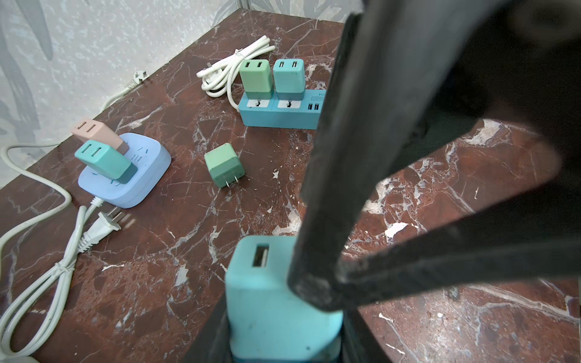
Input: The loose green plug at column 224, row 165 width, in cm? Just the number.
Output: 4.2
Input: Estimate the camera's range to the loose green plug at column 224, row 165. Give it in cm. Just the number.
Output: 26.6
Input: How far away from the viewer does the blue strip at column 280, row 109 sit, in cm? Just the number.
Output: 30.1
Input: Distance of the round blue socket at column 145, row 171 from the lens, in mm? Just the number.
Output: 274
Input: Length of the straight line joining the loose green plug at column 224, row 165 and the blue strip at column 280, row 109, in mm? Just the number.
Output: 112
